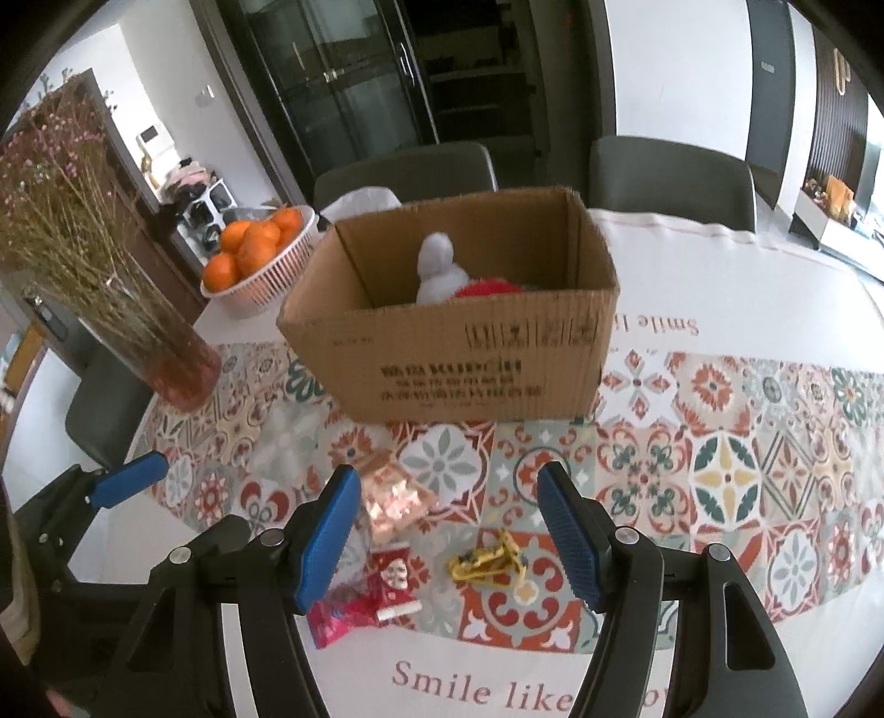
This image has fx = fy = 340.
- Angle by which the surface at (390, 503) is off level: 37°
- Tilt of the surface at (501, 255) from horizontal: 86°
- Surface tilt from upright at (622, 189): 29°
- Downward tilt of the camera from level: 50°
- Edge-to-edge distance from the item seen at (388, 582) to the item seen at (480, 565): 3.2 cm
